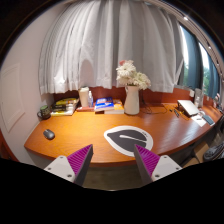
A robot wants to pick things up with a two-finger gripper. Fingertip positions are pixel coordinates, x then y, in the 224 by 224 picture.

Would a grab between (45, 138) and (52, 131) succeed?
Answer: Yes

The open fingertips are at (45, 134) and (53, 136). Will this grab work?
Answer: No

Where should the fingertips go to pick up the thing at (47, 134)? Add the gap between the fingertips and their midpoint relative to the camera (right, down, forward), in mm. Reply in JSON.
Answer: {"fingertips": [[44, 138], [54, 132]], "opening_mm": 83, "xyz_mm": [-381, 143, 413]}

